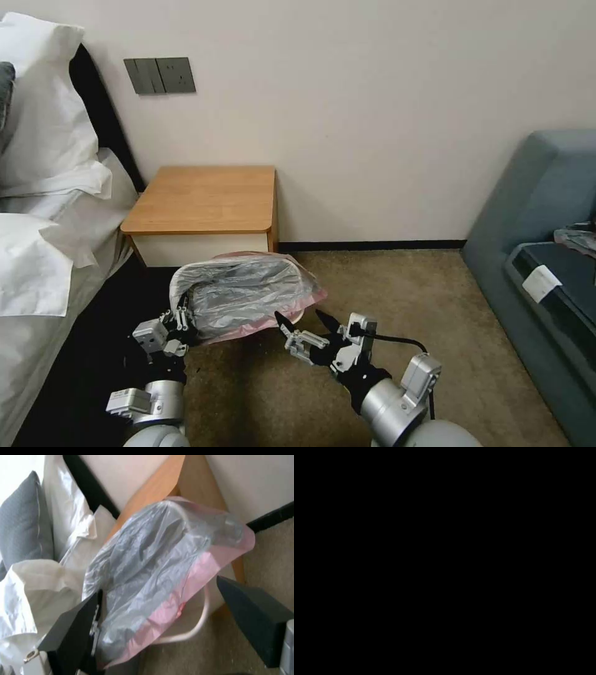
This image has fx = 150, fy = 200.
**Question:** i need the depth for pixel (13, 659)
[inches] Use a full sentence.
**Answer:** The photo places pixel (13, 659) at a depth of 15.8 inches.

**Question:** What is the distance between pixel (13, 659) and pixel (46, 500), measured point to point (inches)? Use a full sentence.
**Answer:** Pixel (13, 659) and pixel (46, 500) are 20.3 inches apart.

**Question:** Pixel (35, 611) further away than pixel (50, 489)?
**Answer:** No.

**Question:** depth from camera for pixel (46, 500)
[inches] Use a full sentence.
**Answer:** The camera's distance to pixel (46, 500) comes out to 26.8 inches.

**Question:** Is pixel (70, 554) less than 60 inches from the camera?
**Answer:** Yes.

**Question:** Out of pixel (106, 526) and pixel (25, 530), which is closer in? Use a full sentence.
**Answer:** Of the two, pixel (106, 526) and pixel (25, 530), the one nearest the camera is pixel (25, 530).

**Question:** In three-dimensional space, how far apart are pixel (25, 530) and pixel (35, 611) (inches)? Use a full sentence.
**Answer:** Measured in 3D, the distance from pixel (25, 530) to pixel (35, 611) is 12.5 inches.

